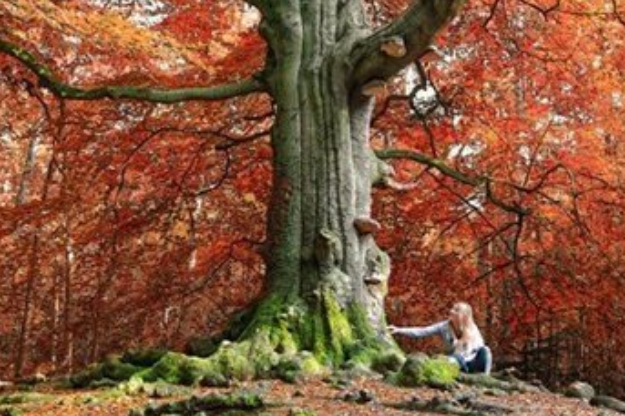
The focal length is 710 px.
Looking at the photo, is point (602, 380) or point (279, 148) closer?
point (279, 148)

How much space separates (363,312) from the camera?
584 centimetres

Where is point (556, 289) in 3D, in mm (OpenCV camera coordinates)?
(3011, 976, 8897)

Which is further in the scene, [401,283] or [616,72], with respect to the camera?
[401,283]

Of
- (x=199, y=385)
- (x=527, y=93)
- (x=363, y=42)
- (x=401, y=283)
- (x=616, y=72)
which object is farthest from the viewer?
(x=527, y=93)

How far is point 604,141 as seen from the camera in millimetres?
12055

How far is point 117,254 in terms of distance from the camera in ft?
28.8

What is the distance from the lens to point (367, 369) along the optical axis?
5.32m

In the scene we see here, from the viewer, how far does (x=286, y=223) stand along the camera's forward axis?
5916 millimetres

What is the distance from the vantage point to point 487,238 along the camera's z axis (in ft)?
25.8

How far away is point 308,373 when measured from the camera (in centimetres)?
512

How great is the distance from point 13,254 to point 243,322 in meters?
4.50

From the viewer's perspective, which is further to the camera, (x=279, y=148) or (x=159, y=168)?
(x=159, y=168)

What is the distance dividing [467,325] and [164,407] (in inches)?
146

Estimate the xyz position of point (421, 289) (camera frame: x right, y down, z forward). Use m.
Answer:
(1.60, 1.16, 10.56)

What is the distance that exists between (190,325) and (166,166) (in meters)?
9.77

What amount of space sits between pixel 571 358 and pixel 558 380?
913 mm

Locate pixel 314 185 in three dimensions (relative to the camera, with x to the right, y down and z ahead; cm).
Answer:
(2, -20, 595)

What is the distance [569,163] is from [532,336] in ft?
16.2

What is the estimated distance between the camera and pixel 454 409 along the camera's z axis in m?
4.53

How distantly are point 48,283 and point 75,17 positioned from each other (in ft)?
48.1

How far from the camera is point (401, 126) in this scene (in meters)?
10.2

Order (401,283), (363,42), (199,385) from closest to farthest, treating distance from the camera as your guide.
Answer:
(199,385) → (363,42) → (401,283)
